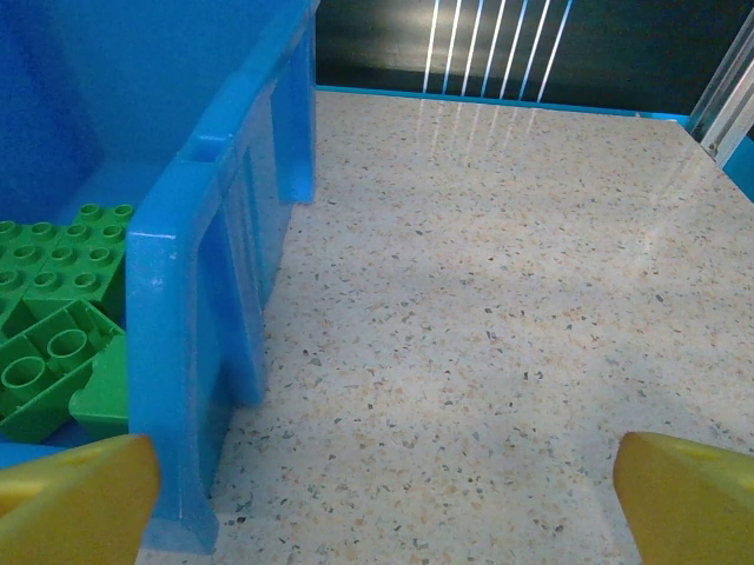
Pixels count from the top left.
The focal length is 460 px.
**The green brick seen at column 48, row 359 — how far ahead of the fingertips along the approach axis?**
About 7.8 cm.

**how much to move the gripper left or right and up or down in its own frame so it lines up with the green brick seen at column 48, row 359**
Left: 13.0 cm / down: 3.1 cm.

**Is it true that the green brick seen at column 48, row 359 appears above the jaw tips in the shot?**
Yes.

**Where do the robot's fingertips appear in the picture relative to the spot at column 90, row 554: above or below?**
Above.

